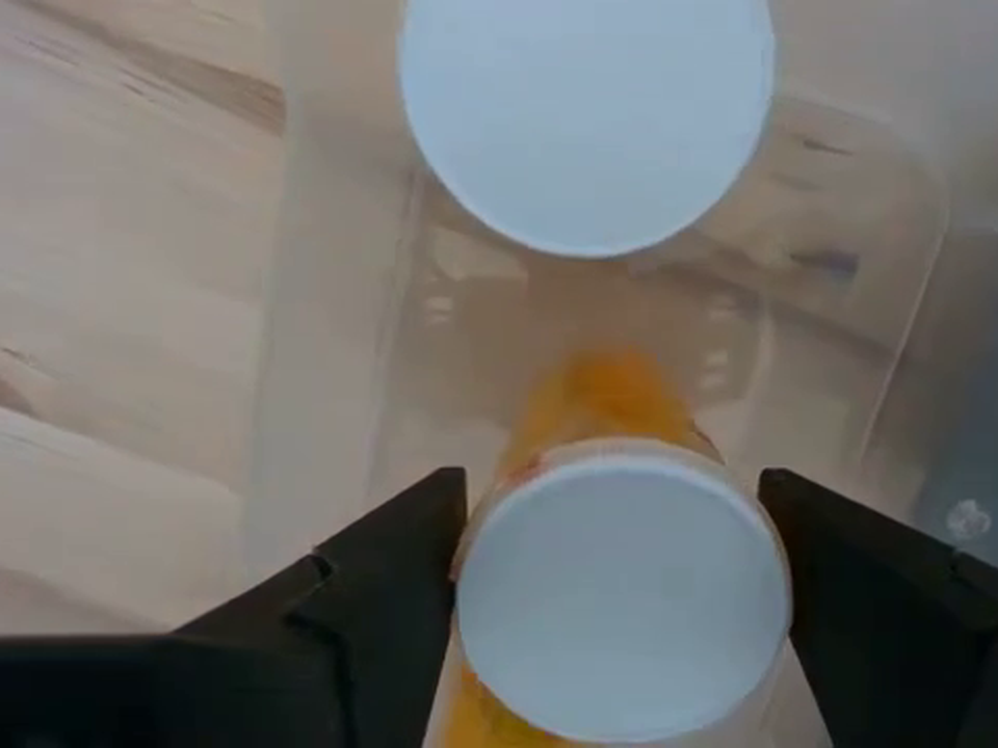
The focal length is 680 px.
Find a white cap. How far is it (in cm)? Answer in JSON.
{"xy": [624, 603], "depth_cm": 8.1}
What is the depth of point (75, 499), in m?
0.168
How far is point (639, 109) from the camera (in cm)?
7.9
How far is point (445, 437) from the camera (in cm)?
16.3
